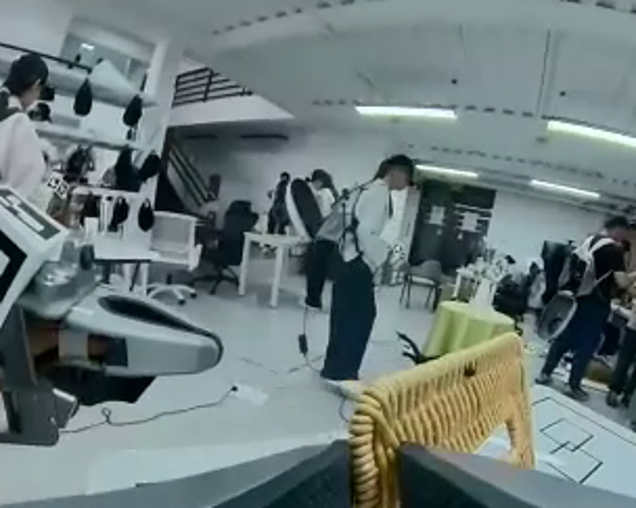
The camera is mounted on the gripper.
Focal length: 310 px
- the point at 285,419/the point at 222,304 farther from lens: point at 222,304
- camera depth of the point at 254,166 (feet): 18.5
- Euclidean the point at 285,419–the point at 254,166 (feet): 15.7
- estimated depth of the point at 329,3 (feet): 8.1
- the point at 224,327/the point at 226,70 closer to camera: point at 224,327
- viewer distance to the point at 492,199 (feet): 15.6
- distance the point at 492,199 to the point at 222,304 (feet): 14.5
